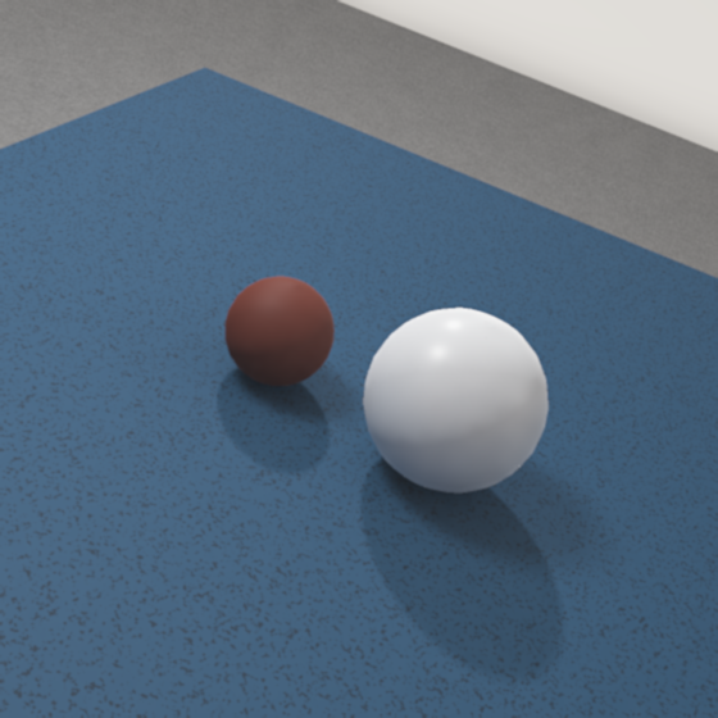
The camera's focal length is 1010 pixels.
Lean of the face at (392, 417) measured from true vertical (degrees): 0
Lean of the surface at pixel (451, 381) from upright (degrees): 40
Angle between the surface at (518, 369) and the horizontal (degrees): 36
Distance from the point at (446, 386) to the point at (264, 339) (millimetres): 77
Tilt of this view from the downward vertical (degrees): 61
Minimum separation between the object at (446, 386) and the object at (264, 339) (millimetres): 21
